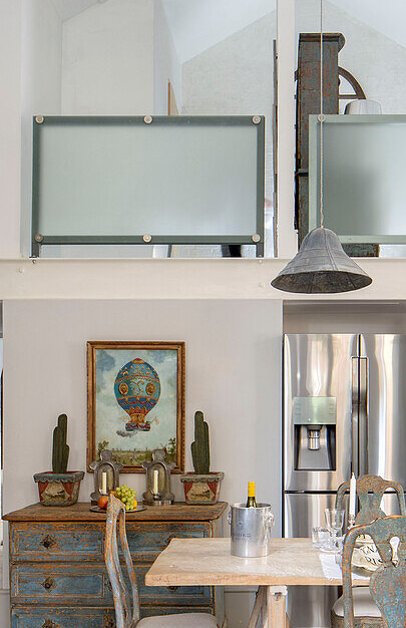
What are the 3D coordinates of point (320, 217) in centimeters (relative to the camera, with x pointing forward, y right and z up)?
(497, 74, 61)

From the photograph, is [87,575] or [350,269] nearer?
[350,269]

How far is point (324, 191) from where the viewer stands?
505cm

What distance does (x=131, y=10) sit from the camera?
654cm

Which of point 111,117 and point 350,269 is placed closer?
point 350,269

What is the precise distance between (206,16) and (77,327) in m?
3.87

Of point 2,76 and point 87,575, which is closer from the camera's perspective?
point 87,575

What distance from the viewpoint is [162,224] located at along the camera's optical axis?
16.7 feet

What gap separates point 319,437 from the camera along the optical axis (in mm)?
4942

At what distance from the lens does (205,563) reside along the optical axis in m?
3.28

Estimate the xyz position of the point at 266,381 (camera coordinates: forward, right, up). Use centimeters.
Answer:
(510, 41, -44)

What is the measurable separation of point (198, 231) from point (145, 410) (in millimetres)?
1191

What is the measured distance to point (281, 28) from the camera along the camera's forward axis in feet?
16.9

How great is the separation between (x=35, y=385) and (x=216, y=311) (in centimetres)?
125

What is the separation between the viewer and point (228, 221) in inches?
199

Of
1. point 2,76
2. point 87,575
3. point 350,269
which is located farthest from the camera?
point 2,76

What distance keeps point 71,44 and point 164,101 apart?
3.00ft

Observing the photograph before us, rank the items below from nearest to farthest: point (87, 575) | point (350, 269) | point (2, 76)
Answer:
point (350, 269)
point (87, 575)
point (2, 76)

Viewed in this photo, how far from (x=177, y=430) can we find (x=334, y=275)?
1.89 meters

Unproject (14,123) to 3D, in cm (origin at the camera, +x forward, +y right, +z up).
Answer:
(522, -120, 121)

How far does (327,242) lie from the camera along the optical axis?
10.8 ft

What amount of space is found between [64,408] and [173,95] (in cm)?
382

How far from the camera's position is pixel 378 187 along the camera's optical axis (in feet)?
16.4
